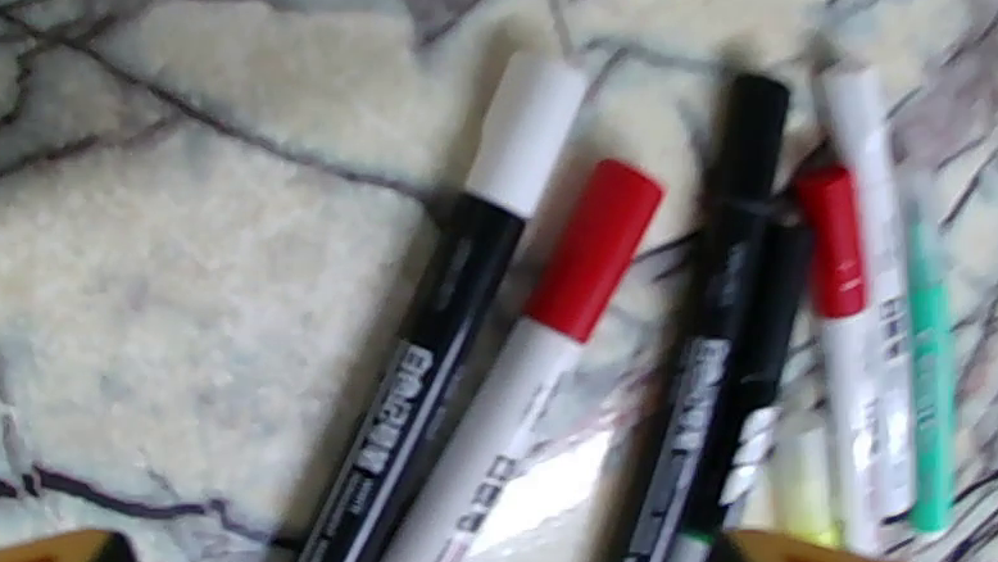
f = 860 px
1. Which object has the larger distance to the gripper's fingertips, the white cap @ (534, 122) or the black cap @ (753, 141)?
The black cap.
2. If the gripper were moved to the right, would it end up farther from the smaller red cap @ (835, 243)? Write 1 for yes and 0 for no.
0
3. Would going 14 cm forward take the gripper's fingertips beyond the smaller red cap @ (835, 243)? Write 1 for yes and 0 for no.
1
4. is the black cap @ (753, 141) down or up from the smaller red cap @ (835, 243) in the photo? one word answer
Up.
